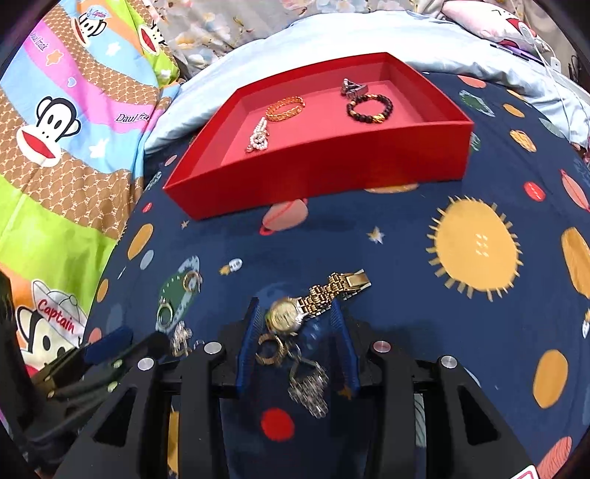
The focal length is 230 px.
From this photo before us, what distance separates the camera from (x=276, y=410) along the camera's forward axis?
0.101 metres

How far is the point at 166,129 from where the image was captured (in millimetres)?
376

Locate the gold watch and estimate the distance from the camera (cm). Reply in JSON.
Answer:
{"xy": [291, 314], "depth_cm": 12.7}

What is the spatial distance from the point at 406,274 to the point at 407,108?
0.200 metres

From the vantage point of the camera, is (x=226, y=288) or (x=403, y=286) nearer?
(x=403, y=286)

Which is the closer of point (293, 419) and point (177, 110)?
point (293, 419)

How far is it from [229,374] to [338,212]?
12.5 centimetres

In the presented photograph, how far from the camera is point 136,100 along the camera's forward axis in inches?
18.24

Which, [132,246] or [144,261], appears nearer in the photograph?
[144,261]

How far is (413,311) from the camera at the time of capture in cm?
10.8

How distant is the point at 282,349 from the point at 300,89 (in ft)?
1.125

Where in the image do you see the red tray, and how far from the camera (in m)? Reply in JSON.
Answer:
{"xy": [317, 173], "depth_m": 0.152}

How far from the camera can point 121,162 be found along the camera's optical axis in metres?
0.367

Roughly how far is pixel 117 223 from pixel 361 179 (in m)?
0.426

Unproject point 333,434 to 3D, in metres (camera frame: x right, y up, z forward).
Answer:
(0.020, -0.100, 0.085)

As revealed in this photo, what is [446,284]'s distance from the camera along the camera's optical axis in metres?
0.107

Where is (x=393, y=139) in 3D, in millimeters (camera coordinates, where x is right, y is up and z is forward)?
(59, 61, 120)

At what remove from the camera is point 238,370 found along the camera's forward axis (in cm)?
6.8

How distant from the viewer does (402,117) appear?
7.86 inches
